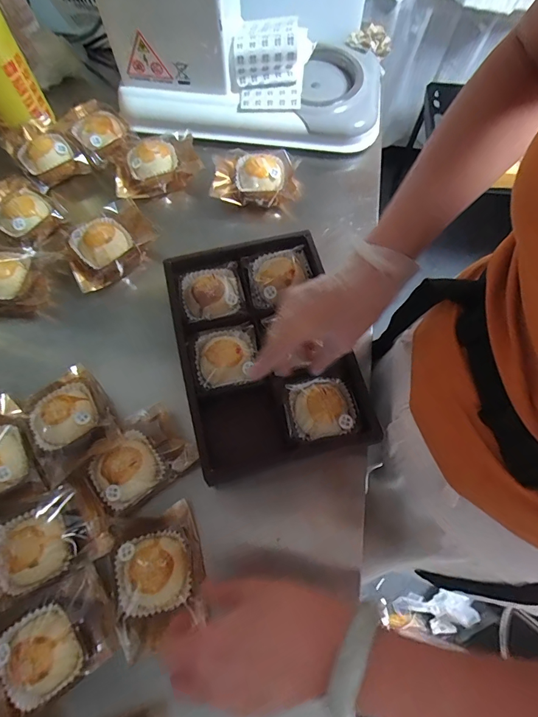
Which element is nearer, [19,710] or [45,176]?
[19,710]

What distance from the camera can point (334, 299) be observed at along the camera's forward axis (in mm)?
317

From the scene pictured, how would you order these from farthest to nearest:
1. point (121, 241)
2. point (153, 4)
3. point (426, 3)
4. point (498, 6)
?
1. point (426, 3)
2. point (498, 6)
3. point (153, 4)
4. point (121, 241)

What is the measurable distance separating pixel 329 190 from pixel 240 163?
0.448ft

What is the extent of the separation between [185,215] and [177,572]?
482 mm

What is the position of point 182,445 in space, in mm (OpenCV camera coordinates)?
(-91, 91, 415)

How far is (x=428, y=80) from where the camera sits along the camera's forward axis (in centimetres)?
145.7

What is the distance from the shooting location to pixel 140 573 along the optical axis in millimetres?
355

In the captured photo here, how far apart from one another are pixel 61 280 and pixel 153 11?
41.3cm

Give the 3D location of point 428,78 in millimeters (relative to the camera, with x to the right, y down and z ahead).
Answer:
(576, -1014, 1437)

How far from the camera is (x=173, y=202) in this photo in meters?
0.59

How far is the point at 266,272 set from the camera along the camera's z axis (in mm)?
471

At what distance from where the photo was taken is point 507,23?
1.28 m

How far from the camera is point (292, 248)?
18.87 inches

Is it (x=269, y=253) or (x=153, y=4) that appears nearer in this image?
(x=269, y=253)

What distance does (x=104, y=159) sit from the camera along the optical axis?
1.915 ft

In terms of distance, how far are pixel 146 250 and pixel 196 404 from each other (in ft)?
0.78

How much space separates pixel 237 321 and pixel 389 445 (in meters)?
0.21

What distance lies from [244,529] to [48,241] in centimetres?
53.7

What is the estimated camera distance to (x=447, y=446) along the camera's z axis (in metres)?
0.31

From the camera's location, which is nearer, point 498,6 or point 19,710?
point 19,710

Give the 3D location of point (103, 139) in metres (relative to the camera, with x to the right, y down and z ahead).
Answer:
(-0.244, -0.324, 0.586)

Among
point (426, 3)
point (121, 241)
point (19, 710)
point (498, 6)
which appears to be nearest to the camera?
point (19, 710)
